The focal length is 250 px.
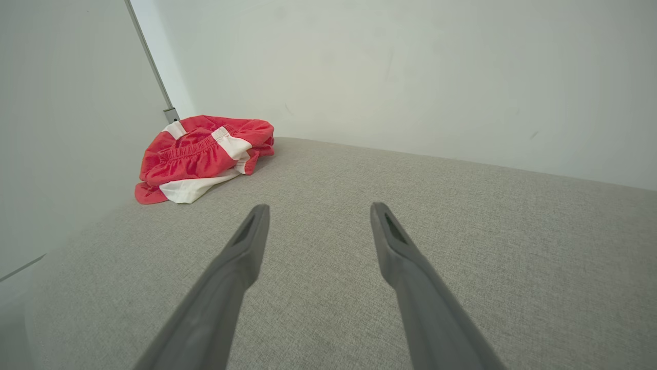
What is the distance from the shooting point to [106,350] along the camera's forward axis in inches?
8.19

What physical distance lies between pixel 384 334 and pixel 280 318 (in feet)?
0.259

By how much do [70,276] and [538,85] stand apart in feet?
2.417

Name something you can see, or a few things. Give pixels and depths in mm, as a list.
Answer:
- garment [200, 151]: 387 mm

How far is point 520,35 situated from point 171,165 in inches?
23.13

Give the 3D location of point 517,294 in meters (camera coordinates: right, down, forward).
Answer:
(0.135, 0.064, 0.175)

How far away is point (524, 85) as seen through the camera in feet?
1.349

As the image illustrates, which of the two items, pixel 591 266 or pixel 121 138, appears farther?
pixel 121 138

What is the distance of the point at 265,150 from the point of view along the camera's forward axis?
0.435 m

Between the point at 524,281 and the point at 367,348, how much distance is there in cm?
12.6

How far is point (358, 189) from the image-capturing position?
31.5 centimetres

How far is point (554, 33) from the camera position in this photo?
0.358m

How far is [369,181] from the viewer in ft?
1.080

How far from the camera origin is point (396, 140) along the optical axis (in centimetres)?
59.6

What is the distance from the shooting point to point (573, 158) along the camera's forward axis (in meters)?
0.419

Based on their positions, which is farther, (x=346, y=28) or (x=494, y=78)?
(x=346, y=28)

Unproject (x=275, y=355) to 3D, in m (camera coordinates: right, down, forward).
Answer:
(-0.037, 0.105, 0.173)

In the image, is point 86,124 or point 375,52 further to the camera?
point 86,124
